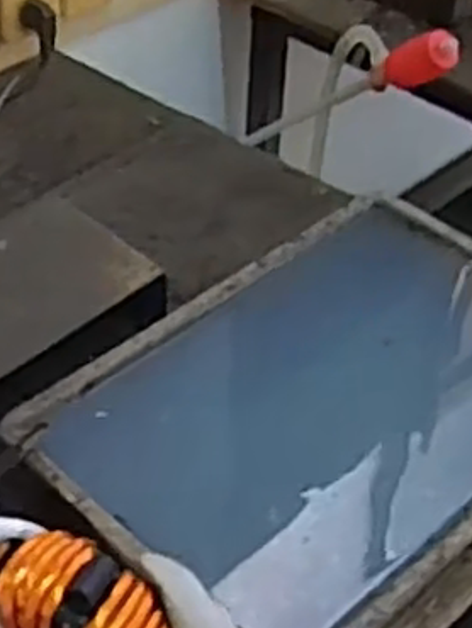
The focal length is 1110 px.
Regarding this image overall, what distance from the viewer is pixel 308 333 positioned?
0.89 meters

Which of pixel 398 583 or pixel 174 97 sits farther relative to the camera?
pixel 174 97

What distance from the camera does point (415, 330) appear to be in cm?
88.0

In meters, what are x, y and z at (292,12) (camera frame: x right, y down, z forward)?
(0.078, -0.416, 1.540)

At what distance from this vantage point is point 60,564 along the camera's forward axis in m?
0.49

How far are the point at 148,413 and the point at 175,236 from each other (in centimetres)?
28.4

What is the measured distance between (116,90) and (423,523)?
76.0 centimetres

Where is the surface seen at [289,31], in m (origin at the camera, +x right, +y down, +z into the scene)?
(0.074, -0.396, 1.563)

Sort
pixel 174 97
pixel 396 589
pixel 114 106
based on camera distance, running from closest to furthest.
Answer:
pixel 396 589 → pixel 114 106 → pixel 174 97

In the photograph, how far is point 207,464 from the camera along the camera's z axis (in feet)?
2.63

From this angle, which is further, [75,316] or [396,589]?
[75,316]

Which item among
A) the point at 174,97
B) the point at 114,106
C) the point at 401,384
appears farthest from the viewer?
the point at 174,97

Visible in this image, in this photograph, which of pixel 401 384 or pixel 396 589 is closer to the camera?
pixel 396 589

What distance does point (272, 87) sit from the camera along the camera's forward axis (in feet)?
5.50

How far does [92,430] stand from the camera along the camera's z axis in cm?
81.6

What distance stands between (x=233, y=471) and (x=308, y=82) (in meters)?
0.97

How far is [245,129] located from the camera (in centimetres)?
170.7

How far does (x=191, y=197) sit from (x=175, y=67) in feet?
1.79

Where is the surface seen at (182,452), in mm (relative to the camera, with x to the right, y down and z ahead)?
(-39, 100, 810)

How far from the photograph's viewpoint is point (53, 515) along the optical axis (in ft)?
2.45

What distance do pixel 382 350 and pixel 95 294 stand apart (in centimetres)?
23.2

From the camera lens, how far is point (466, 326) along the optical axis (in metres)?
0.87

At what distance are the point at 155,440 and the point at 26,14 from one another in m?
0.66
